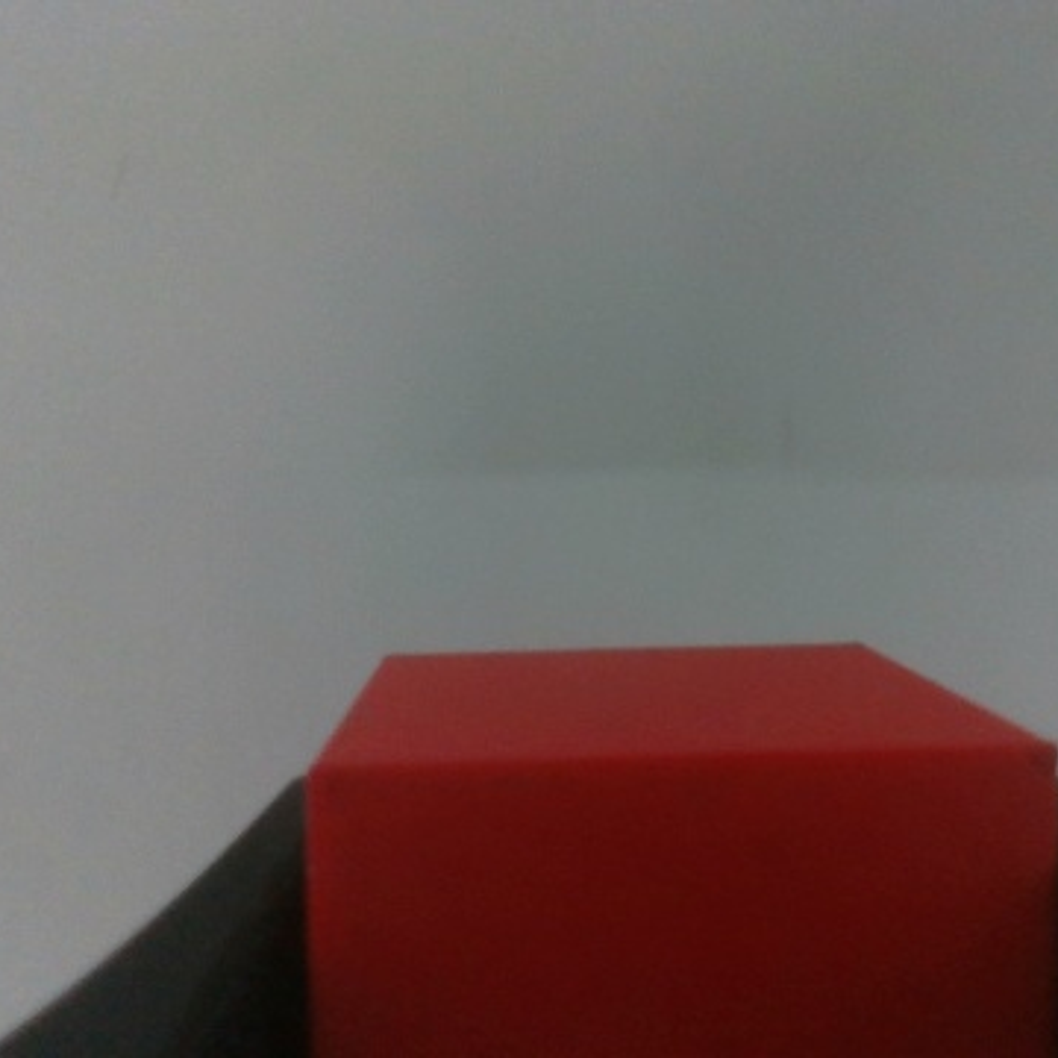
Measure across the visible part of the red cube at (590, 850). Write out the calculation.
Actual span ≈ 5.3 cm
Opposite edges: (310, 850), (1056, 850)
Apparent span = 1056 − 310 = 746 px
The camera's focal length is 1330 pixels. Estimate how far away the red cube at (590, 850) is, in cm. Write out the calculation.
Depth = focal length × actual span / apparent span = 1330 × 5.3 / 746 = 9.4 cm
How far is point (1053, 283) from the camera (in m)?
0.224
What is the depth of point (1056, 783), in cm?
10.9
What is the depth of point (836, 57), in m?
0.221
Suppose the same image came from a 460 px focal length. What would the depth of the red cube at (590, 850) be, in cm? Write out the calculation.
Depth = focal length × actual span / apparent span = 460 × 5.3 / 746 = 3.3 cm
